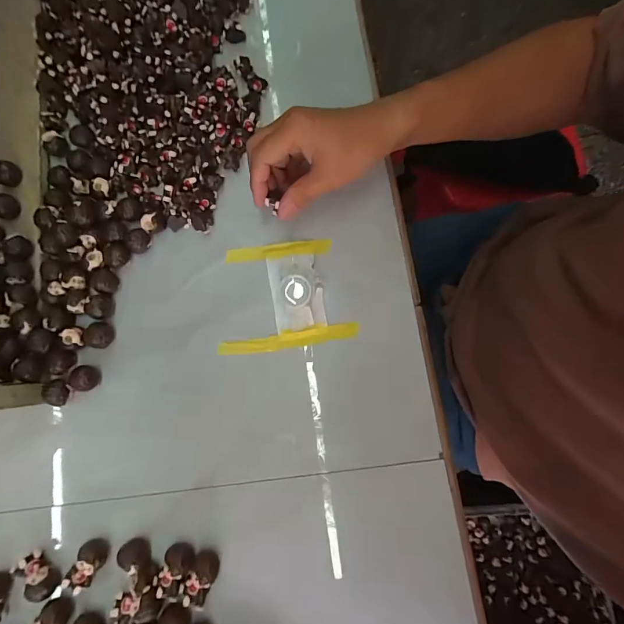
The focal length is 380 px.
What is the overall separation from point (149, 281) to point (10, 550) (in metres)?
0.28

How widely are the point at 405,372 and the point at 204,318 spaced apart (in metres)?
0.21

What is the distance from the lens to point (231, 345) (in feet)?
1.24

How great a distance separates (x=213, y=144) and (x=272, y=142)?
0.10m

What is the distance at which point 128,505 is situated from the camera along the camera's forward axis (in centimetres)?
36.2

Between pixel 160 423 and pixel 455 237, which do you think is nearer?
pixel 160 423

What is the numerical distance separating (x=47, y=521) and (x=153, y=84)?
1.504 ft

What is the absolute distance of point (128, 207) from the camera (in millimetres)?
384

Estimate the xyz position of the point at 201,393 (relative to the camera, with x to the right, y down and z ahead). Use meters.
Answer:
(-0.107, 0.078, 0.367)

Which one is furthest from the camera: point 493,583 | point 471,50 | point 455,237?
point 471,50

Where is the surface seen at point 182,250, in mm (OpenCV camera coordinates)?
(-136, -65, 390)

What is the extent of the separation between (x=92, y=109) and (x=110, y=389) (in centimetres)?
30.0

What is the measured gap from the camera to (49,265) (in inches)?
14.97

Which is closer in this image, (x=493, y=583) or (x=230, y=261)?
(x=230, y=261)

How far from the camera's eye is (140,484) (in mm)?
365

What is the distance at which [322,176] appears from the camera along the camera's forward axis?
0.35m

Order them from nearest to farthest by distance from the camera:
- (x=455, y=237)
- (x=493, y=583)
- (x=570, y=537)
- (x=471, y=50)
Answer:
1. (x=570, y=537)
2. (x=455, y=237)
3. (x=493, y=583)
4. (x=471, y=50)

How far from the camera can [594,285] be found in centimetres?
30.5

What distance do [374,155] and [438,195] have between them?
407 mm

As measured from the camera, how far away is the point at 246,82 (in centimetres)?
41.6

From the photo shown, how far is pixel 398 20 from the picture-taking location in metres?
1.17

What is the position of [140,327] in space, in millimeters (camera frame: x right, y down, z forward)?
(-173, 15, 376)
